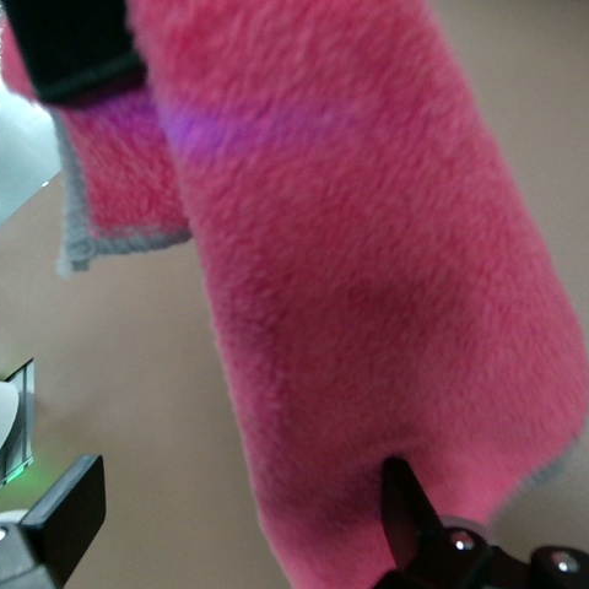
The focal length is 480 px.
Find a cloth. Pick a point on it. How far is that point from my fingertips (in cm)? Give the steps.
Where the fingertips would meet: pixel (247, 469), depth ≈ 16.4 cm
Cloth: pixel (394, 319), depth ≈ 12.4 cm
Forward = object depth - fingertip depth = 12.4 - 16.4 = -4.0 cm
Right of the fingertips ≈ 4.1 cm
Down from the fingertips ≈ -5.4 cm
Total distance = √(forward² + right² + down²) = √((-4.0)² + 4.1² + (-5.4)²) = 7.9 cm
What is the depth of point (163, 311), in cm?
61.2
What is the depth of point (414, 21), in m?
0.095
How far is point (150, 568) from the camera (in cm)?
42.5
